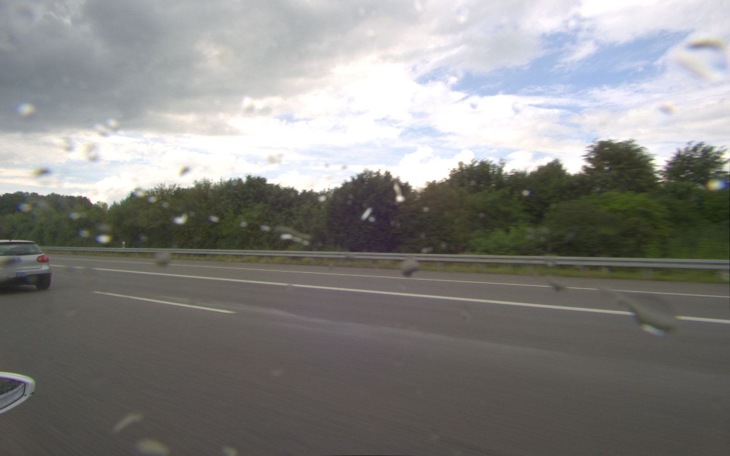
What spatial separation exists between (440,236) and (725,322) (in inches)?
849

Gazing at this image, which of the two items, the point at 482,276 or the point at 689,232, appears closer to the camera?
the point at 482,276

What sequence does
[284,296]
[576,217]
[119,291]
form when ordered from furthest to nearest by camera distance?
[576,217], [119,291], [284,296]

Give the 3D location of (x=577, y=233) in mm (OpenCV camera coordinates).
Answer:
(13001, -74, 22897)

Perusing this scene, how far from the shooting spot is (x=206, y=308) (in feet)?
26.3

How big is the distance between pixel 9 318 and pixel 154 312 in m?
2.47

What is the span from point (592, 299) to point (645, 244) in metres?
18.6

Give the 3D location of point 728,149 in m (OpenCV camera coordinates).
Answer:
(31.66, -7.15, 32.54)

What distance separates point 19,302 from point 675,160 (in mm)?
47149

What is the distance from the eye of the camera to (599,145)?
33590 mm

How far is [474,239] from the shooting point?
1079 inches

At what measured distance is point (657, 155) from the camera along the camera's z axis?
31.9m

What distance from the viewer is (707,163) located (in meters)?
32.8

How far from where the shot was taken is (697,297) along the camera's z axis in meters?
9.48

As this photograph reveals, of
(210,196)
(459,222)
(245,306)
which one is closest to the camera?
(245,306)

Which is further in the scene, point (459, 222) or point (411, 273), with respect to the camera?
point (459, 222)

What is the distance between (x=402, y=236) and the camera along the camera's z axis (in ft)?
97.4

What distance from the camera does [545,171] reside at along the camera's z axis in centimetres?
3401

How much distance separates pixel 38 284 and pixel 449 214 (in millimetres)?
23327

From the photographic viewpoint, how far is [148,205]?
47954 millimetres

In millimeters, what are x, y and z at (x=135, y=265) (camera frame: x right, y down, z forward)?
(-12952, 1630, 21051)

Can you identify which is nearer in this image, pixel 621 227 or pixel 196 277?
pixel 196 277

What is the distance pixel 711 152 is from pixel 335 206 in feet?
111
